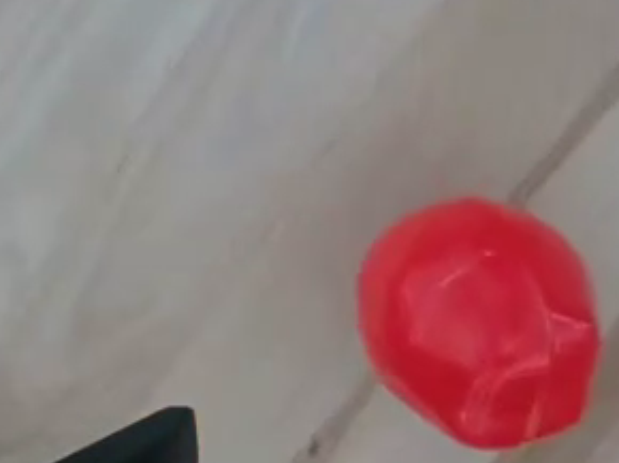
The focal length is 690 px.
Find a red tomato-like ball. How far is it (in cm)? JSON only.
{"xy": [483, 338], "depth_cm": 15.0}
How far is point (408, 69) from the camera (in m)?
0.186
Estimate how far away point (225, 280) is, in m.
0.200
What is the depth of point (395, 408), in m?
0.208
